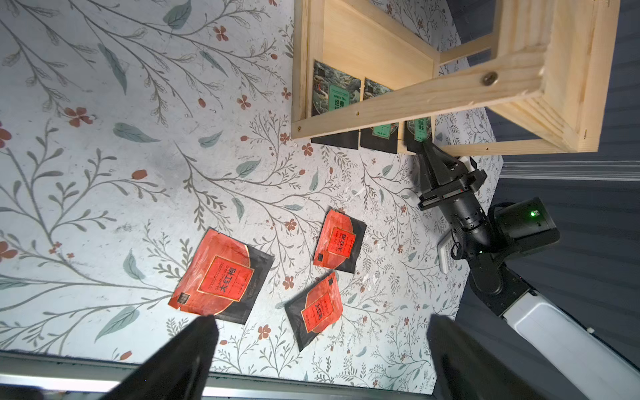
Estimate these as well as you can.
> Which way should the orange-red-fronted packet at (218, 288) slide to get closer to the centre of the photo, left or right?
right
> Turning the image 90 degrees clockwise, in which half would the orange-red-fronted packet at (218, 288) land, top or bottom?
top
